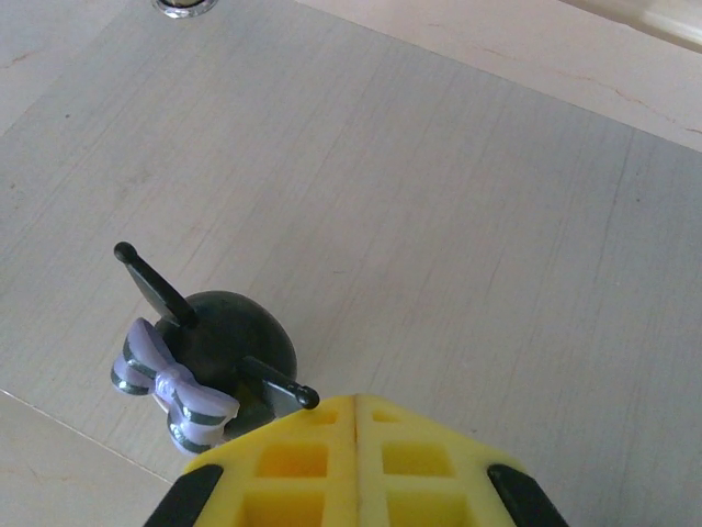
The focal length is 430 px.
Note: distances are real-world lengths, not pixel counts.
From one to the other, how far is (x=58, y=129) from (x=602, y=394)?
0.745 feet

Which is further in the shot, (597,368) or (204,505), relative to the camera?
(597,368)

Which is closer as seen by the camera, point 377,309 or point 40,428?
point 377,309

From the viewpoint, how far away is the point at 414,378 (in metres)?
0.142

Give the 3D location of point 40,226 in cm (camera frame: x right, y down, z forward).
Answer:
(-11.4, -1.4, 15.8)

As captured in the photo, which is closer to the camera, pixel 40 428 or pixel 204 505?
pixel 204 505

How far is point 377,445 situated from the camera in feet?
0.229

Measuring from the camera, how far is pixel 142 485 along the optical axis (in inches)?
7.32

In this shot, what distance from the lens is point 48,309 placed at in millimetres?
147

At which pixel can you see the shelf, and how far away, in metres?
(460, 209), 0.166 metres

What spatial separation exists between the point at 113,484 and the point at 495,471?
187 mm

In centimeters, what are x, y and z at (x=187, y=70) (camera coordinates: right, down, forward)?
(-7.0, -8.4, 18.6)

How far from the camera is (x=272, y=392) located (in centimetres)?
8.8

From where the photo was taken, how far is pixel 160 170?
16.8cm

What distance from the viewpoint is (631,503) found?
13.1cm

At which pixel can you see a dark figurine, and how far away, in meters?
(219, 343), 0.096 meters

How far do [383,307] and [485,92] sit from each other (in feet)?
0.353

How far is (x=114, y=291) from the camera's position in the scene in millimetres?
150

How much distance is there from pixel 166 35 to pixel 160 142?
0.190 ft
